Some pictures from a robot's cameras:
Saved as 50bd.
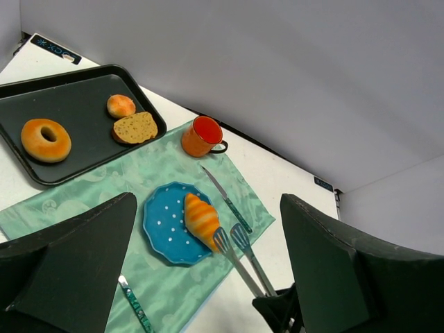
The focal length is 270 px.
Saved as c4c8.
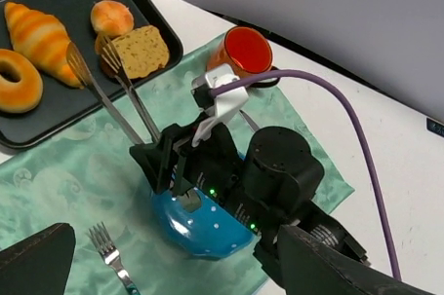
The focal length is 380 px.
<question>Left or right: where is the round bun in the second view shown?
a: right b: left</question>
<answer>b</answer>
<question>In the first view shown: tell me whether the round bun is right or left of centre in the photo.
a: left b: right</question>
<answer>a</answer>
